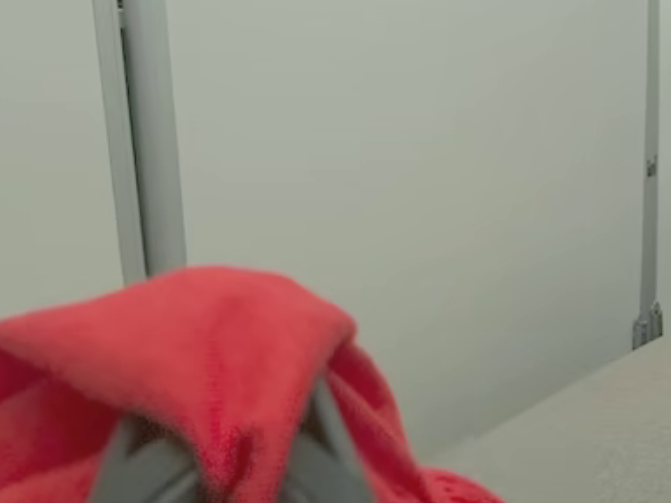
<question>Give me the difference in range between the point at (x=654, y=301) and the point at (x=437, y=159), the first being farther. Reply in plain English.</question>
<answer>Depth difference is 456 millimeters.</answer>
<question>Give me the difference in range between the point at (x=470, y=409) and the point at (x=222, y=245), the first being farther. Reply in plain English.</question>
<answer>Depth difference is 380 millimeters.</answer>
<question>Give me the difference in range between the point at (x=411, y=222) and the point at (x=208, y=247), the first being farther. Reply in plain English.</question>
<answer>Depth difference is 237 millimeters.</answer>
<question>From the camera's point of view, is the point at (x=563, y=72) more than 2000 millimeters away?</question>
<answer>No.</answer>
